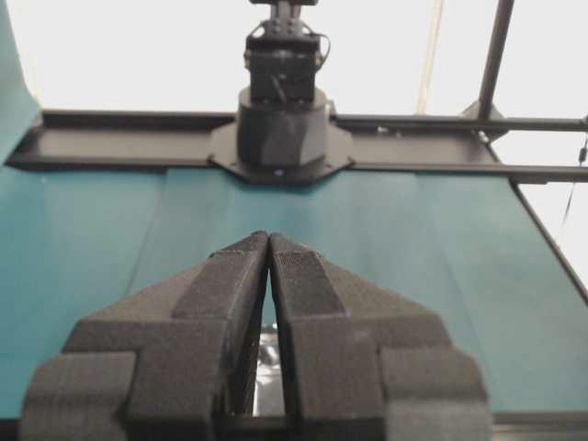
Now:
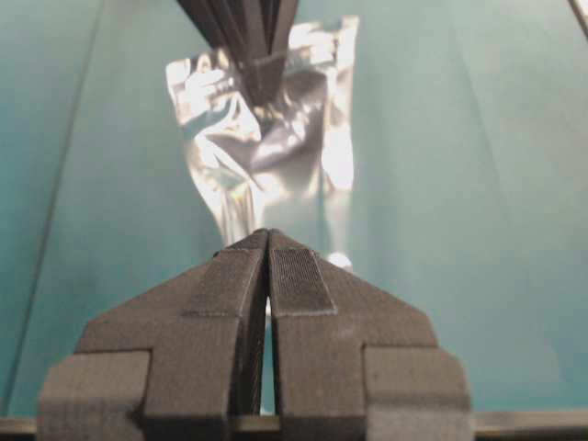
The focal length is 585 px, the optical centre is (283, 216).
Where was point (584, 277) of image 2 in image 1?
[558, 372]
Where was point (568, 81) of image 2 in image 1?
[533, 235]
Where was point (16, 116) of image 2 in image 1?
[92, 250]
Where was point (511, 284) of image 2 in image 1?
[495, 376]
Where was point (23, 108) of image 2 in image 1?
[98, 245]
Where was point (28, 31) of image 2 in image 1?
[105, 196]
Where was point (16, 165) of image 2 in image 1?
[90, 283]
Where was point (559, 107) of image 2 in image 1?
[527, 253]
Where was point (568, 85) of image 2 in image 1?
[533, 238]
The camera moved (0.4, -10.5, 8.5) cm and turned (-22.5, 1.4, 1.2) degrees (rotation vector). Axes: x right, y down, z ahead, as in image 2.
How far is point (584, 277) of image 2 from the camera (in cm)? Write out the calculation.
Match in image 1: (558, 372)
Lens distortion: small
Corrected for the turn = (558, 372) rotated by (22.5, -1.4, -1.2) degrees = (535, 132)
Shift in y = 132 − 277 = -145 px
Pixels from centre = 132 − 216 = -84 px
Depth = (focal length × move down − pixels from centre × move ahead) ÷ shift = (585 × (-10.5) − (-84) × 8.5) ÷ (-145) = (-6142.5 − (-714)) ÷ (-145) = -5428.5 ÷ (-145) = 37.4 cm
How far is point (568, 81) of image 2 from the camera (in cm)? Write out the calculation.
Match in image 1: (533, 235)
Lens distortion: small
Corrected for the turn = (533, 235) rotated by (22.5, -1.4, -1.2) degrees = (531, -9)
Shift in y = -9 − 81 = -90 px
Pixels from centre = -9 − 216 = -225 px
Depth = (focal length × move down − pixels from centre × move ahead) ÷ shift = (585 × (-10.5) − (-225) × 8.5) ÷ (-90) = (-6142.5 − (-1912.5)) ÷ (-90) = -4230 ÷ (-90) = 47.0 cm
